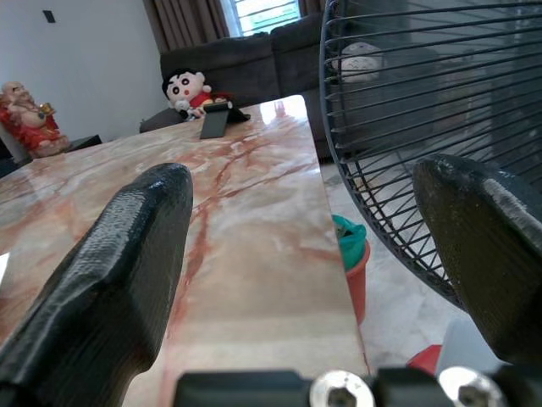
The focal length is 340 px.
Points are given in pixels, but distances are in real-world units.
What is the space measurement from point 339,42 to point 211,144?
521mm

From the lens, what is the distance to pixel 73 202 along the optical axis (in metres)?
0.59

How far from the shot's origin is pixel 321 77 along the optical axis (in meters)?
0.21

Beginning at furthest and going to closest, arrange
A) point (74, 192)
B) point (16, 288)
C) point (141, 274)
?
1. point (74, 192)
2. point (16, 288)
3. point (141, 274)

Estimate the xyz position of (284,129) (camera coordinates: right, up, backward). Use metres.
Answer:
(0.026, 0.140, -0.669)

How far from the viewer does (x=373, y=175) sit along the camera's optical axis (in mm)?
229

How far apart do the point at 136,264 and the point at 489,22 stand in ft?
0.71

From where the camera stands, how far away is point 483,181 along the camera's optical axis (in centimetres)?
7.1

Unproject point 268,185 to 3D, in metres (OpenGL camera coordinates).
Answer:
(-0.002, 0.021, -0.450)

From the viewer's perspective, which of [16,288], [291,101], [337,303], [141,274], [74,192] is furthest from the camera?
[291,101]

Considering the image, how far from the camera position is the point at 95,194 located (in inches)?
23.41

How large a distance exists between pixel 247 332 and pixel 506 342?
0.659 feet

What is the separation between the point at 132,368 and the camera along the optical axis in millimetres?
64

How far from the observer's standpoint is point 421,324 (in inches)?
39.68

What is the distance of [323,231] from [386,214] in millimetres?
103

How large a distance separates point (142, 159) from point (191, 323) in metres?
0.53

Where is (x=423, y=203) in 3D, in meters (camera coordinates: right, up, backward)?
(0.043, 0.000, -0.097)

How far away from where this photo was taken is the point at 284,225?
0.35 meters

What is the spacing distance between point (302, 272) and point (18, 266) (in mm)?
354

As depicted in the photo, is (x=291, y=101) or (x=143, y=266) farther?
(x=291, y=101)

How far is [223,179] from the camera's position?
50.6 centimetres

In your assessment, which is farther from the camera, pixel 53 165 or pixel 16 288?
pixel 53 165

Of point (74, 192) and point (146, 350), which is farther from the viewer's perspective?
point (74, 192)
